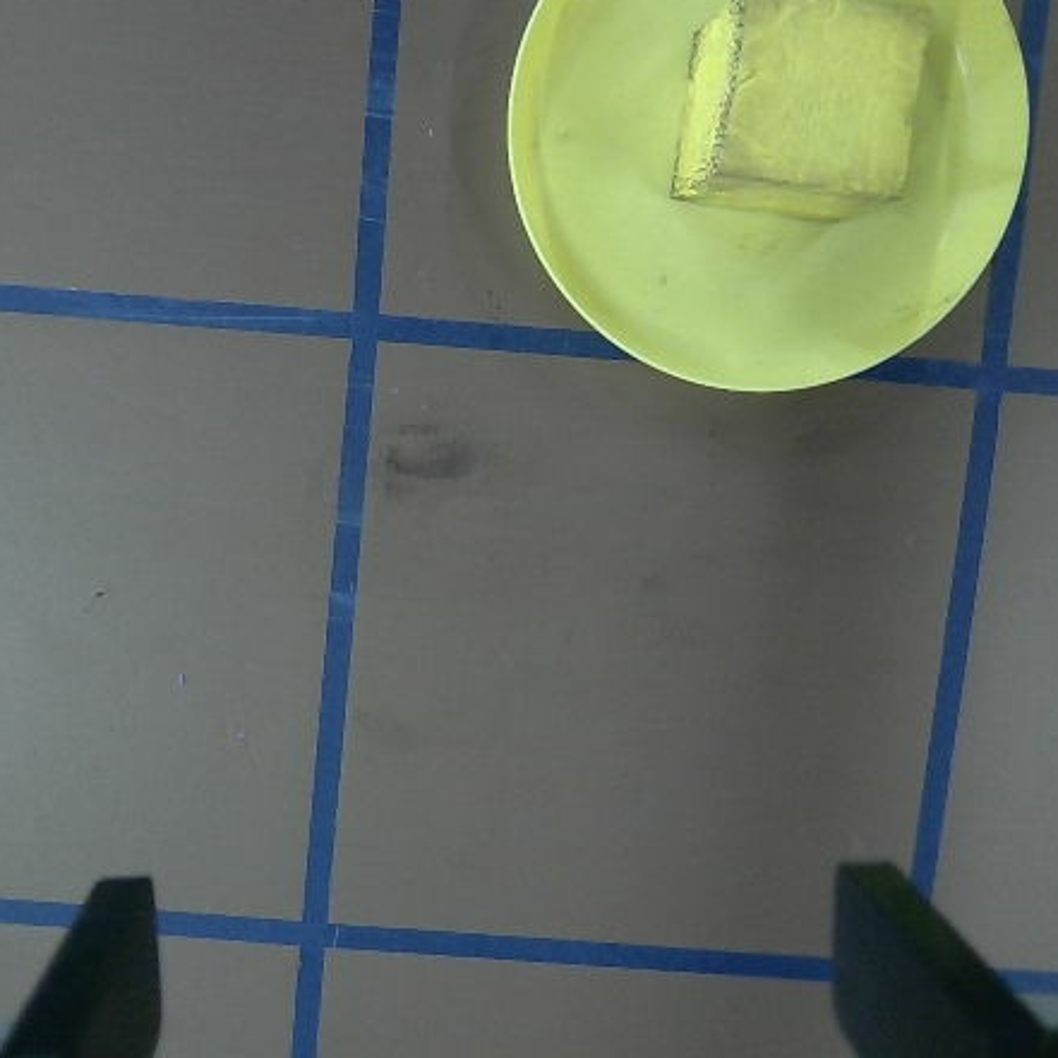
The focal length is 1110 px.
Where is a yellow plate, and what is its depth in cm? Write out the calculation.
Pixel: (742, 301)
Endpoints: (509, 148), (1025, 148)
Span in pixels = 1025 − 509 = 516 px
True span ≈ 18.4 cm
Depth = focal length × true span ÷ span in pixels = 1110 × 18.4 ÷ 516 = 39.6 cm
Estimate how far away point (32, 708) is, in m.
0.427
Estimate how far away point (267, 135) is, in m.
0.406
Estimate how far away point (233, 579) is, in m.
0.423
